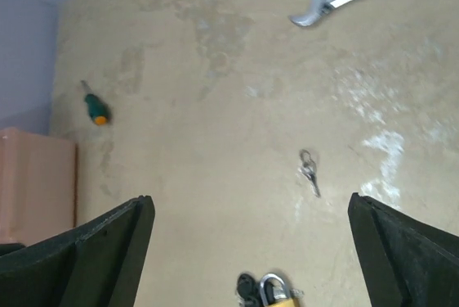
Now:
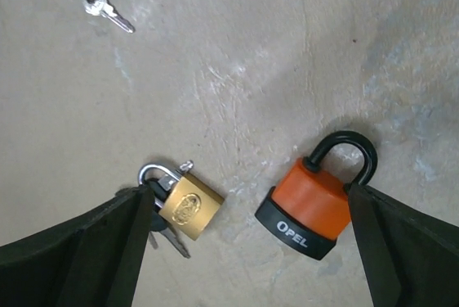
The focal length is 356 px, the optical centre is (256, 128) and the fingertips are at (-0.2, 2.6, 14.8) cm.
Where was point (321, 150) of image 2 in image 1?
out of view
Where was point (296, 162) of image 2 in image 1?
out of view
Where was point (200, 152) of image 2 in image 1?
[312, 292]
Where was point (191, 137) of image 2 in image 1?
[312, 279]
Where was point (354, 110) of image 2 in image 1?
out of view
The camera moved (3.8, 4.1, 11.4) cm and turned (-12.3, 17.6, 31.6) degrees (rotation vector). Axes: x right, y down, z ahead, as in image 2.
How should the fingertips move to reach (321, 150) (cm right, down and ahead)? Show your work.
Match in image 1: out of view, so can't triangulate
Estimated depth ~ 18.6 cm
Right of the camera = (x - centre x) * depth / focal length = (321 - 256) * 18.6 / 356 = 3.4 cm
Down from the camera = (y - centre y) * depth / focal length = (150 - 128) * 18.6 / 356 = 1.1 cm
Offset = (right, down, depth) - fingertips = (3.4, 1.1, 18.6) - (-0.2, 2.6, 14.8) = (3.6, -1.5, 3.8) cm
If I closed now, would that point be between the fingertips? no
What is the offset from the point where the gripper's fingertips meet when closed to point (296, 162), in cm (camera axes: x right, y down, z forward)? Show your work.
Match in image 1: out of view, so can't triangulate
Estimated depth ~ 19.1 cm
Right of the camera = (x - centre x) * depth / focal length = (296 - 256) * 19.1 / 356 = 2.1 cm
Down from the camera = (y - centre y) * depth / focal length = (162 - 128) * 19.1 / 356 = 1.8 cm
Offset = (right, down, depth) - fingertips = (2.1, 1.8, 19.1) - (-0.2, 2.6, 14.8) = (2.3, -0.8, 4.3) cm
If I closed now, would that point be between the fingertips? no
